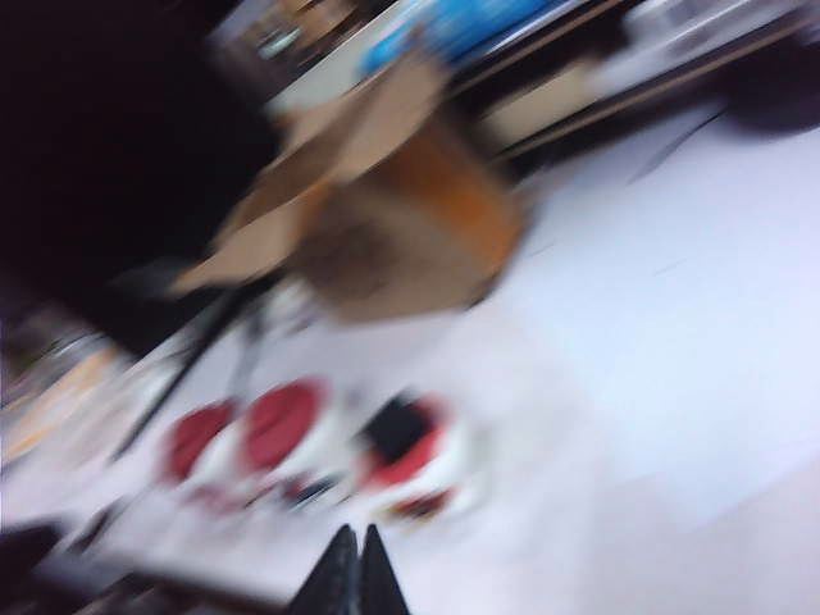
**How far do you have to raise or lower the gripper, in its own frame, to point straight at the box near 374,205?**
Move 5.7 centimetres down.

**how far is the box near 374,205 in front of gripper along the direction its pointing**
28.4 centimetres ahead.

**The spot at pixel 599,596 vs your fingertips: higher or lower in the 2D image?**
The spot at pixel 599,596 is lower in the 2D image.

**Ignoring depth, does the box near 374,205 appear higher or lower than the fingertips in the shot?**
The box near 374,205 is higher in the shot.

